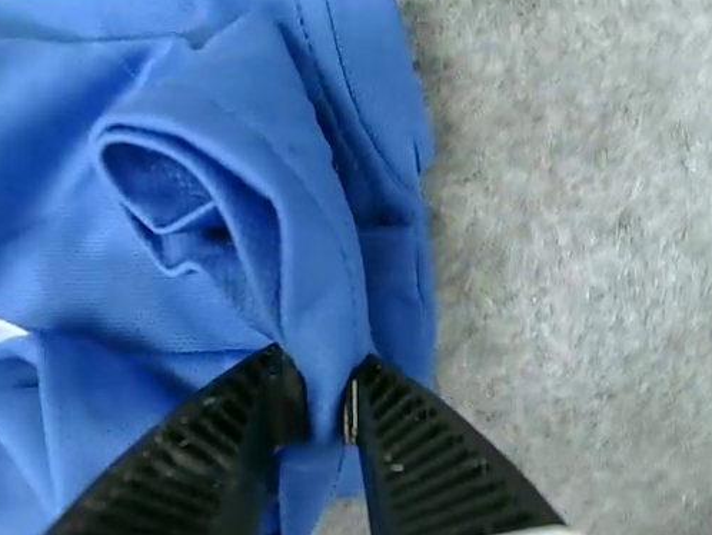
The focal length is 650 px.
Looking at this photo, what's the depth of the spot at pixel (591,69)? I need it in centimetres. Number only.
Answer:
19.5
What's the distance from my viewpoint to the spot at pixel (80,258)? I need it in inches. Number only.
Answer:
6.6
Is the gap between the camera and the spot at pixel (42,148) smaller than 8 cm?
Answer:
No.
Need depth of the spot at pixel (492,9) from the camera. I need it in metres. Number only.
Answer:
0.189
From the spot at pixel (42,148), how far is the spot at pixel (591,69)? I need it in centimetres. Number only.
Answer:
15.6
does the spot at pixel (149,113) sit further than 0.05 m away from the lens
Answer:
Yes.
